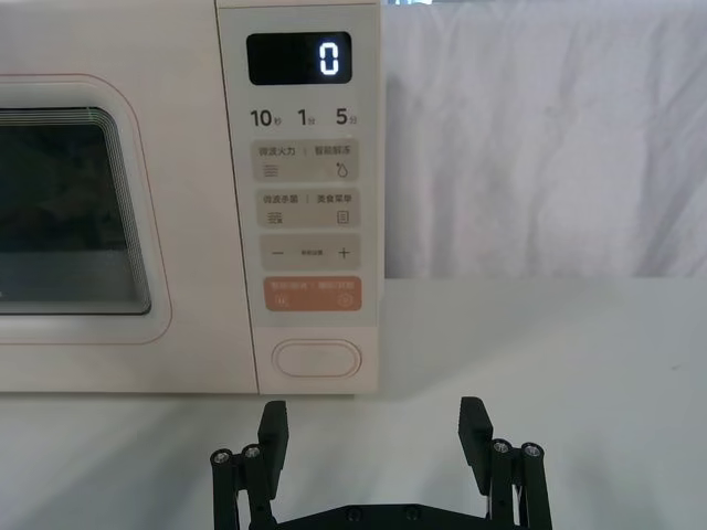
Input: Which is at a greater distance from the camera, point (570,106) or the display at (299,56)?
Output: point (570,106)
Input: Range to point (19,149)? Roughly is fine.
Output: 240 millimeters
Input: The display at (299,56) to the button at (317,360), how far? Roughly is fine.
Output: 178 millimeters
